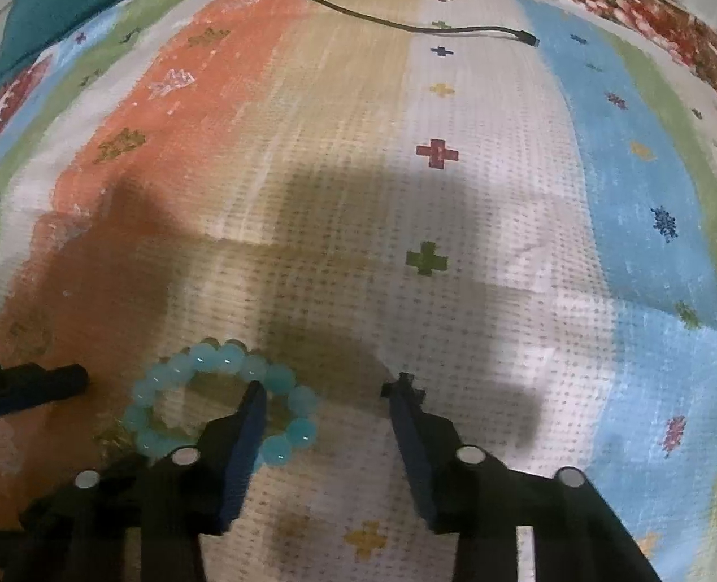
What's the range from the camera to the spot at (194, 453)?
Answer:
2.9 in.
What is the distance between the camera and the spot at (214, 323)?
Answer:
5.0 in.
Is the spot at (372, 223) at less than 4.1 in from the camera? (Y/N)
Answer:
N.
How much greater is the camera distance to the spot at (151, 309) than to the spot at (280, 568)?
Answer:
1.5 in.
Where along the depth axis is the spot at (468, 282), counting from the camera?
Answer:
5.1 in.
The spot at (366, 249) is how far from the camera?
Answer:
5.4 in.
Roughly how far is the spot at (151, 309) from the spot at (372, 223) in the actual scene?
Answer:
4.0 in.
